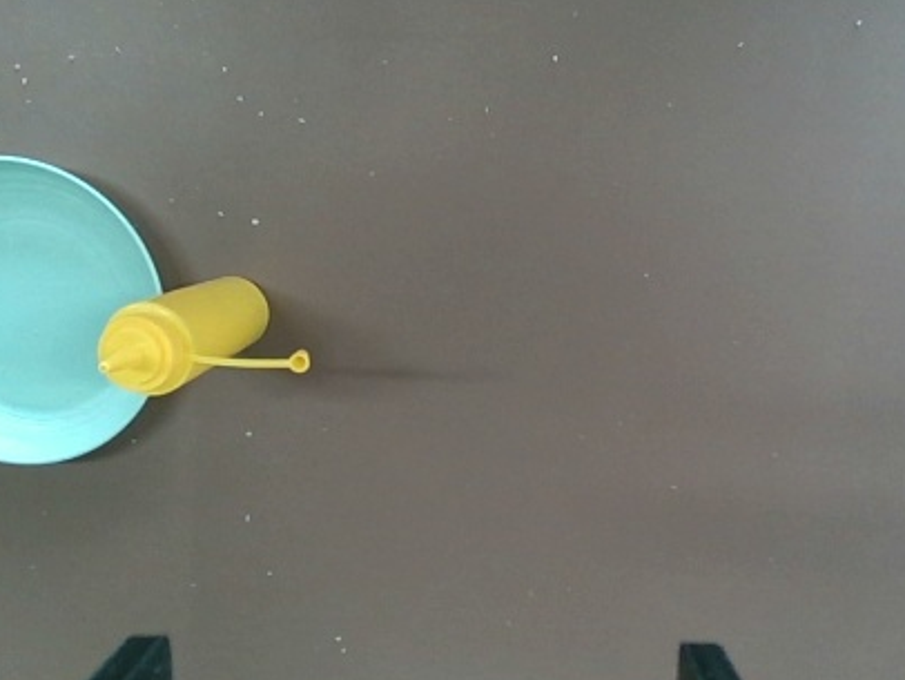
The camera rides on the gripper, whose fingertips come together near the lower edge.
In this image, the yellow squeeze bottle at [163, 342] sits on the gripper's left.
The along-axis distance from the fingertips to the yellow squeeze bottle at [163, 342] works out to 0.264 meters.
